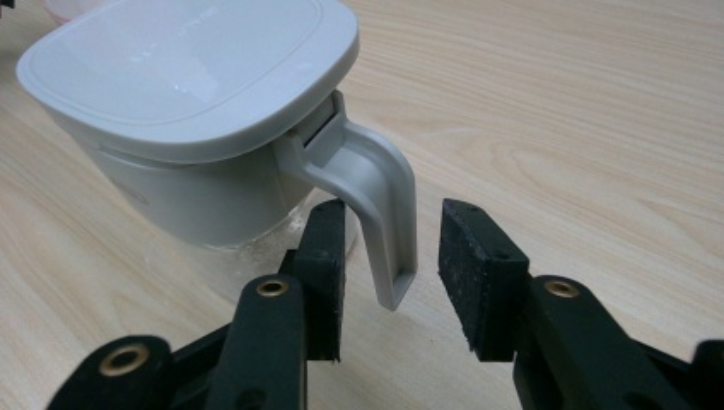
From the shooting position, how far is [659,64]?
0.892 feet

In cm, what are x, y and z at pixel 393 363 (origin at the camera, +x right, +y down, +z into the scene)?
(1.4, 6.7, 15.6)

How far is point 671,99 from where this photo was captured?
247 mm

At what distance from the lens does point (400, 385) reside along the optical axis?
5.94 inches

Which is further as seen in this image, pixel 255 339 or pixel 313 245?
pixel 313 245

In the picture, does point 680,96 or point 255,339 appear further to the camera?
point 680,96

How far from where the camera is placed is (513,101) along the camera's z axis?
25.5cm

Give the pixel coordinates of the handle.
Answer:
(381, 200)

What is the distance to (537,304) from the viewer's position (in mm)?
66

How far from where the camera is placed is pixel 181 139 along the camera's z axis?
0.082m

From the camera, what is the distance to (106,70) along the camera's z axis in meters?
0.097

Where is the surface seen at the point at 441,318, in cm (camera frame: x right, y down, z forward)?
(3.6, 5.1, 16.7)

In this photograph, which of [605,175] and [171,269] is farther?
[605,175]

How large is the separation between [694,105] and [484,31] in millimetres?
157

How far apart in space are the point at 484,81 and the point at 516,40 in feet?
0.214

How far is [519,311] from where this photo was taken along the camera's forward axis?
7.4cm

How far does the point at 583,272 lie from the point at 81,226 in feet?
0.882

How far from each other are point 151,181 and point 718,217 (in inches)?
10.12
